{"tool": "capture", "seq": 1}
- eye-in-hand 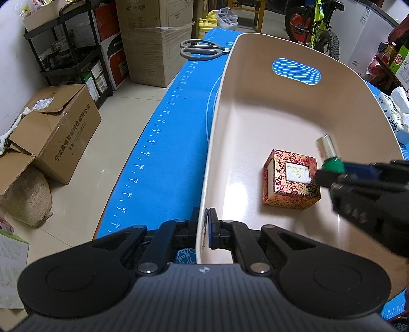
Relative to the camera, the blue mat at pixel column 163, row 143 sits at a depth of 251 mm.
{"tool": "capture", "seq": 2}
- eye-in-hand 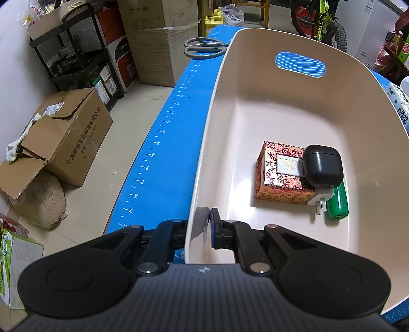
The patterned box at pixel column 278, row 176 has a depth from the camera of 183 mm.
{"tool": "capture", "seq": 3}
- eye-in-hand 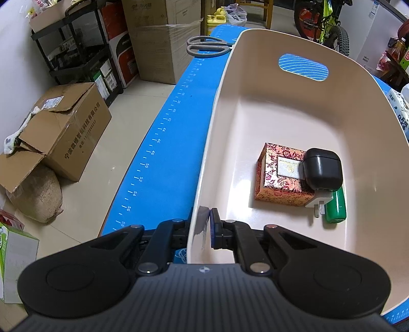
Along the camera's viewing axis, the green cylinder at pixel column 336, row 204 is 187 mm out.
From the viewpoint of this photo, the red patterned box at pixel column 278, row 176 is 185 mm away.
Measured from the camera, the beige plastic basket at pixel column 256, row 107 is 283 mm away.
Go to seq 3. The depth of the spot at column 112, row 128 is 849 mm.
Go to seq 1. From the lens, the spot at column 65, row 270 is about 44 mm away.
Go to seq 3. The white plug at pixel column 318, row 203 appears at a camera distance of 189 mm.
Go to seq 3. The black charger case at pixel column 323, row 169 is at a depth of 164 mm.
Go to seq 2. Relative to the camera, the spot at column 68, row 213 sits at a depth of 659 mm.
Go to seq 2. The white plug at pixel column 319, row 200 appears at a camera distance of 187 mm.
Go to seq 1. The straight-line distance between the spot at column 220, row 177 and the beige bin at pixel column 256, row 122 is 117 mm.
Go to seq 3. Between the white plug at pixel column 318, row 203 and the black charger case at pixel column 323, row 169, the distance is 49 mm.
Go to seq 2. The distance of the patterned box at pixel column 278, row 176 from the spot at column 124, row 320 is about 180 mm.
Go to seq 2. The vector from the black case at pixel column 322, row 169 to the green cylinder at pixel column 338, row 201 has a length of 64 mm.
